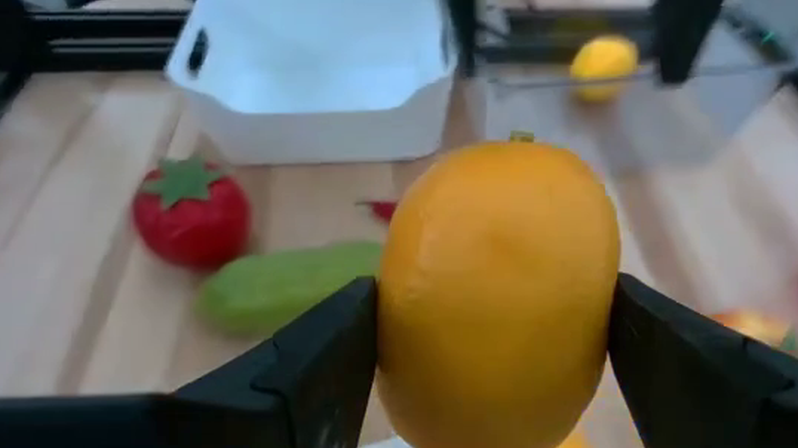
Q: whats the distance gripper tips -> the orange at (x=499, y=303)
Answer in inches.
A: 0.8 in.
